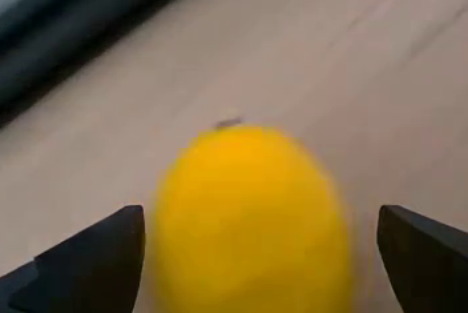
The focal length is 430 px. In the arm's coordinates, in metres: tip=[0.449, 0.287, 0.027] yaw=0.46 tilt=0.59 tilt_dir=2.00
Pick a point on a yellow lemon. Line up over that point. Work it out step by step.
Yellow lemon: at (251, 252)
Going straight down, the gripper lands at: (261, 233)
Offset right in the image ~ -0.002 m
Offset up in the image ~ -0.004 m
Image right, in the arm's axes = (cos(yaw), sin(yaw)) = (cos(0.46), sin(0.46)) = (0.896, 0.444)
Image up, in the arm's axes = (-sin(yaw), cos(yaw)) = (-0.444, 0.896)
Move = offset right * image right + offset up * image up = -0.002 * (0.896, 0.444) + (-0.004) * (-0.444, 0.896) = (0.000, -0.004) m
Target = tip + move = (0.449, 0.287) + (0.000, -0.004) = (0.449, 0.283) m
Length of the move = sqrt(0.000**2 + (-0.004)**2) = 0.004 m
Lined up to begin with (within 0.02 m)? 0.004 < 0.02, so yes
